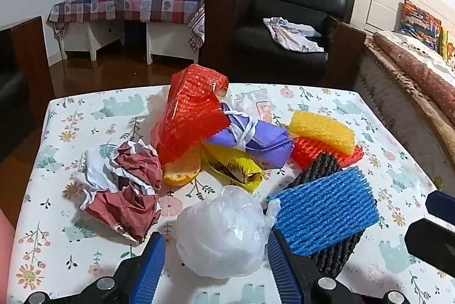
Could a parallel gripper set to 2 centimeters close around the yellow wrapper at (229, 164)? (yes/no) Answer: no
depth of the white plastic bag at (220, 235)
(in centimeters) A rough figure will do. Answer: about 14 centimeters
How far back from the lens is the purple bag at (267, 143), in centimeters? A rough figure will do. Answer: about 21 centimeters
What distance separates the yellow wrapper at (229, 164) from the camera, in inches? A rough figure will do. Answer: about 9 inches
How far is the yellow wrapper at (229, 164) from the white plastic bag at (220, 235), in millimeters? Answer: about 97 millimeters
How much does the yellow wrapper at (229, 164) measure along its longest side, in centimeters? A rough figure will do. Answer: about 6 centimeters
